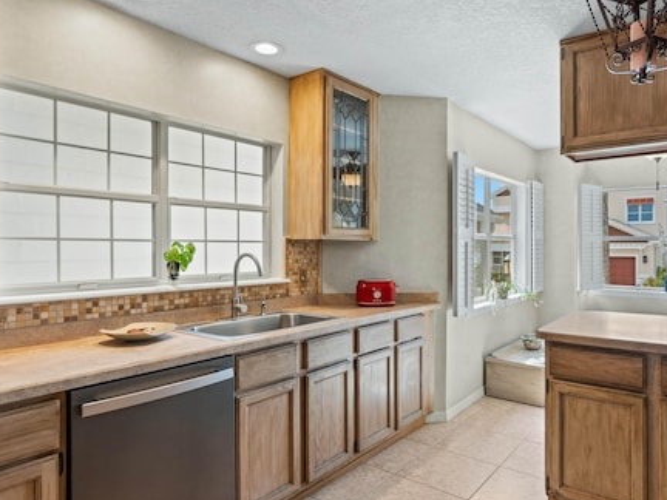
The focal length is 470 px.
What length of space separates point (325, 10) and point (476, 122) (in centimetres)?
220

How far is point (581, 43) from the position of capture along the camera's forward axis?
8.36 ft

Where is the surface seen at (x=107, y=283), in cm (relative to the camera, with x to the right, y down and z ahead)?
(-119, 18, 258)

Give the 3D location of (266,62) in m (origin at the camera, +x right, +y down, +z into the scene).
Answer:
(-0.42, -1.21, 3.12)

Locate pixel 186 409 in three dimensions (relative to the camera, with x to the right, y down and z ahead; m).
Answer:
(-0.59, 0.66, 1.94)

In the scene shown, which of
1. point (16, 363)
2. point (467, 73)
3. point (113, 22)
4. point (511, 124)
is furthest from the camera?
point (511, 124)

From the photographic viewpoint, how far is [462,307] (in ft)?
12.2

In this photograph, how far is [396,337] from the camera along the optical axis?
3151 mm

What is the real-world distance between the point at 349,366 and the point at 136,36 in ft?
7.04

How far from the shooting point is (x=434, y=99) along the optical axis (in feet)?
12.1

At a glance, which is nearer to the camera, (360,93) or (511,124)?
(360,93)

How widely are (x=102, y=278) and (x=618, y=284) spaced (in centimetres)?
510

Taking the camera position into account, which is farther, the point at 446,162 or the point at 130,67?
the point at 446,162

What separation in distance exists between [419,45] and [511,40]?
0.54 m

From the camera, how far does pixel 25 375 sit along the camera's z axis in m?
1.66

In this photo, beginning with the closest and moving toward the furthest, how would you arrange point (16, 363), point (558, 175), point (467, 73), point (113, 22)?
point (16, 363)
point (113, 22)
point (467, 73)
point (558, 175)

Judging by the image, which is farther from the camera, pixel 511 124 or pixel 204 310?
pixel 511 124

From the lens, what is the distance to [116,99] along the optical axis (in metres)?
2.50

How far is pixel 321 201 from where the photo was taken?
10.5 feet

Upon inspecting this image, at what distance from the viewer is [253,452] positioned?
223 centimetres

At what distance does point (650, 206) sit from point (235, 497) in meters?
5.01

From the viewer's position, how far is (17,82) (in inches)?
87.2

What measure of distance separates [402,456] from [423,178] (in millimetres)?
2061
